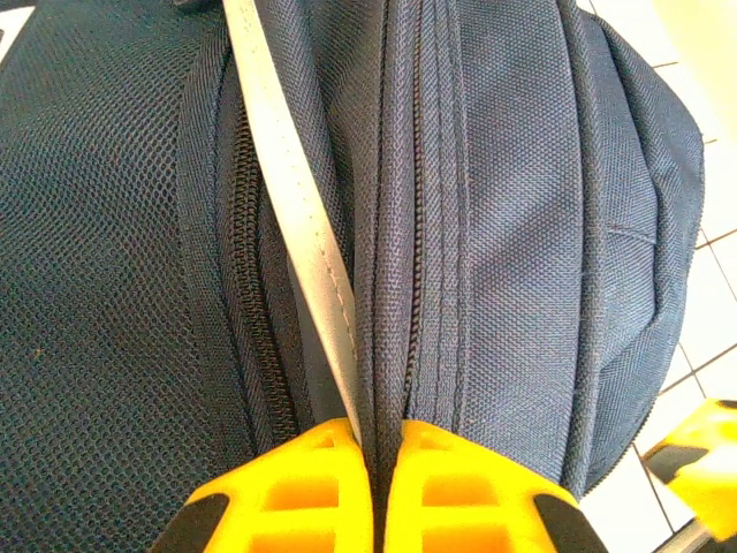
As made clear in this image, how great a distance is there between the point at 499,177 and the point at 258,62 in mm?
56

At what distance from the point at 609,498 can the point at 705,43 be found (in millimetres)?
536

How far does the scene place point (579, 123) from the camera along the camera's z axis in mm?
110

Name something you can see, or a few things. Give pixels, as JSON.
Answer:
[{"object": "fine mesh panel", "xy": [105, 230]}]

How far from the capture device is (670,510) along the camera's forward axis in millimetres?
373

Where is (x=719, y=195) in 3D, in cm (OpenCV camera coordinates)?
(38.3, -9.1, 48.9)

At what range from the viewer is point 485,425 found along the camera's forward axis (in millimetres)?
98

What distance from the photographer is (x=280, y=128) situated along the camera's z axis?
0.089m

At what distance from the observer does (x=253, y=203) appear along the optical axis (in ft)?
0.349

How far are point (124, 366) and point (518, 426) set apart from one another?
93 mm

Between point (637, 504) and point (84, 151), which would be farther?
point (637, 504)

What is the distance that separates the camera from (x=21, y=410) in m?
0.105

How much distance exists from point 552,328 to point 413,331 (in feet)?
0.131

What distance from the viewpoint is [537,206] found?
0.342 ft

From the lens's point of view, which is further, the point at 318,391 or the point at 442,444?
the point at 318,391

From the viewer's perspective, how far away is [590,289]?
0.350 ft

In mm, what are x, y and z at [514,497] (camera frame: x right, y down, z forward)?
(21, 30, 63)

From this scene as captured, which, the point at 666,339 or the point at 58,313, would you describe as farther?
the point at 666,339
